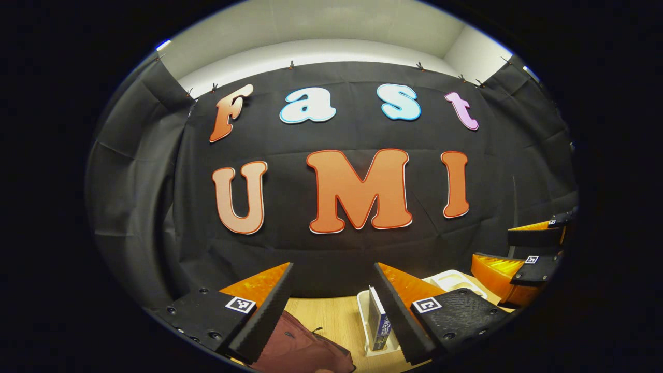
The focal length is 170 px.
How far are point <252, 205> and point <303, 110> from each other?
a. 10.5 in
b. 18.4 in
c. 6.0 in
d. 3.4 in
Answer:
b.
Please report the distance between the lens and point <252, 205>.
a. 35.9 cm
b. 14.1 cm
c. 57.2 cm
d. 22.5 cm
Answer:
c.
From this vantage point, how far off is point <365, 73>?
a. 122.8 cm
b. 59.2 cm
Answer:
b.
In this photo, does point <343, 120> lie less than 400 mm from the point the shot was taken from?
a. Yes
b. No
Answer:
b.
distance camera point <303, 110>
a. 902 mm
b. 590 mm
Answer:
b.
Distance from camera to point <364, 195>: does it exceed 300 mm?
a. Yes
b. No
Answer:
a.
